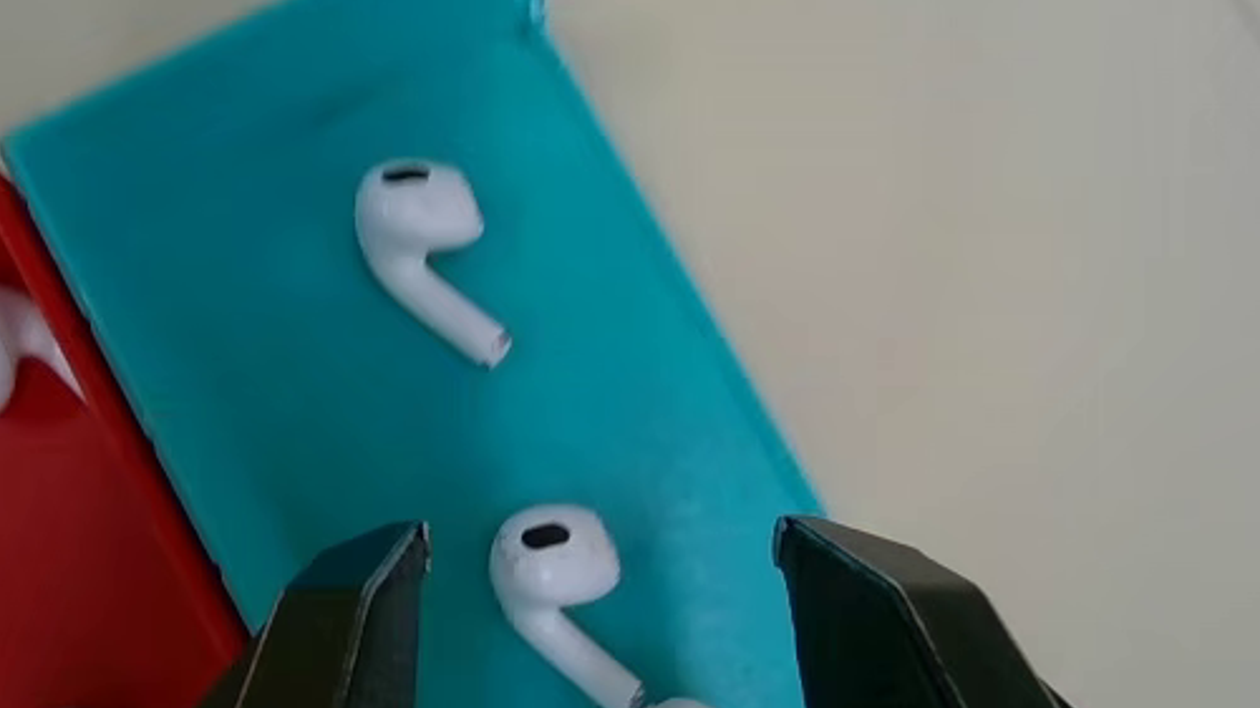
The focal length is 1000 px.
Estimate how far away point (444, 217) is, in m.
0.160
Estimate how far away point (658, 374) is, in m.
0.170
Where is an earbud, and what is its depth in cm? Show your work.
Location: (417, 207)
Opposite edges: (398, 162), (461, 350)
Apparent size = sqrt((461 - 398)**2 + (350 - 162)**2) = 198 px
Real size ~ 3.2 cm
Depth = focal length * real size / apparent size = 1000 * 3.2 / 198 = 16.2 cm
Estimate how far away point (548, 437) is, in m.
0.169
